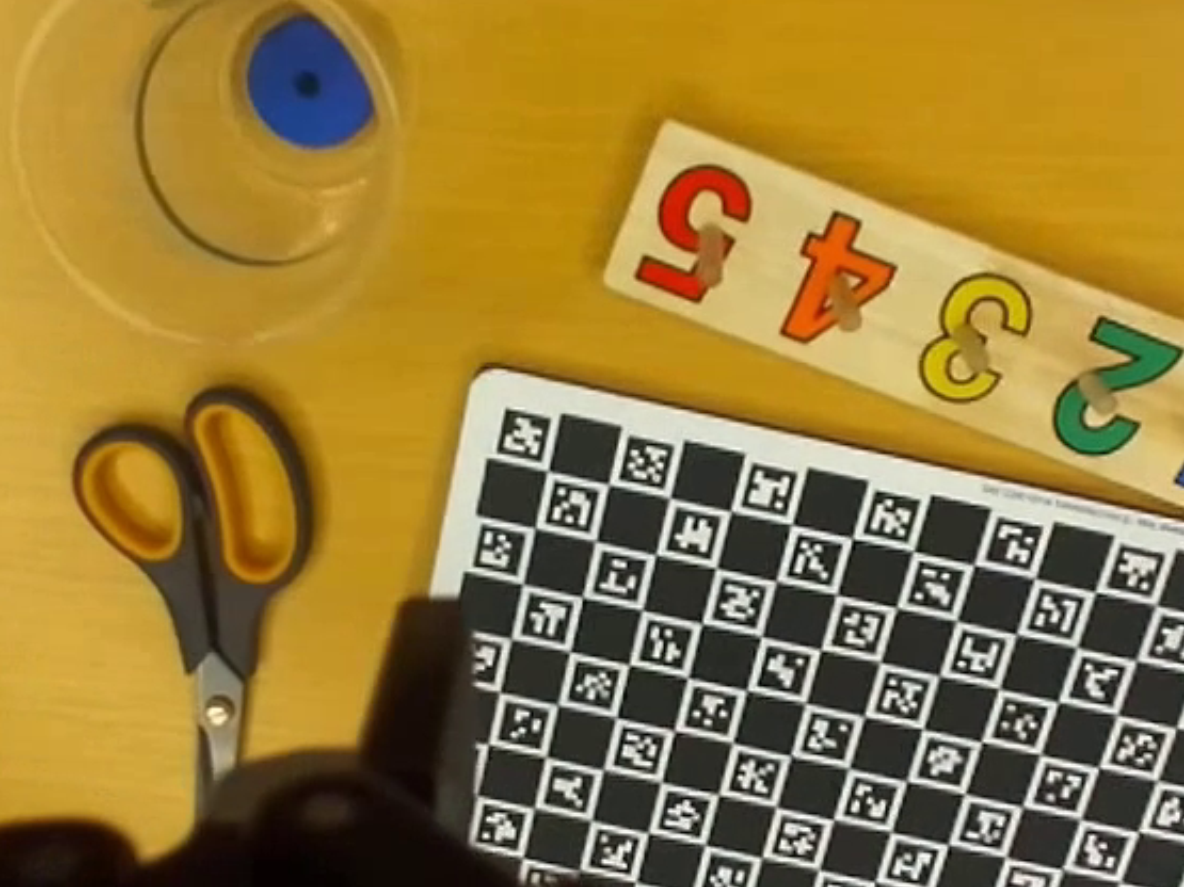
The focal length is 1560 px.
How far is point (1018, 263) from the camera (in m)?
0.470
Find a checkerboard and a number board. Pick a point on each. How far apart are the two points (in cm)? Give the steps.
Checkerboard: at (894, 704), depth ≈ 52.1 cm
Number board: at (845, 284), depth ≈ 47.6 cm
Offset across the image ≈ 13.8 cm
Depth offset = 52.1 − 47.6 = 4.5 cm
Straight-line distance = √(offset across the image² + depth offset²) = √(13.8² + 4.5²) = 14.5 cm
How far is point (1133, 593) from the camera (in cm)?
50.4
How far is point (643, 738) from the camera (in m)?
0.531
